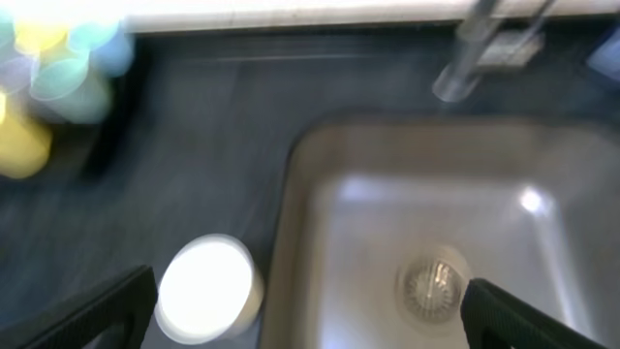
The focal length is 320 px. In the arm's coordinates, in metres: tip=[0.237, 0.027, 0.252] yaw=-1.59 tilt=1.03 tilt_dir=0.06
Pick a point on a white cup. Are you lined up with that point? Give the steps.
White cup: at (209, 289)
Where the gripper would land if it went straight down: (340, 339)
Error right in the image: about -0.105 m
Error up in the image: about 0.031 m
Image right, in the arm's axes = (cos(yaw), sin(yaw)) = (cos(-1.59), sin(-1.59)) = (-0.019, -1.000)
Image up, in the arm's axes = (-sin(yaw), cos(yaw)) = (1.000, -0.019)
Move = error right * image right + error up * image up = -0.105 * (-0.019, -1.000) + 0.031 * (1.000, -0.019) = (0.033, 0.104) m
Goal = tip + move = (0.237, 0.027) + (0.033, 0.104) = (0.270, 0.131) m
Length of the move = sqrt(0.033^2 + 0.104^2) = 0.109 m
Lined up (within 0.02 m)? 0.109 >= 0.02, so no
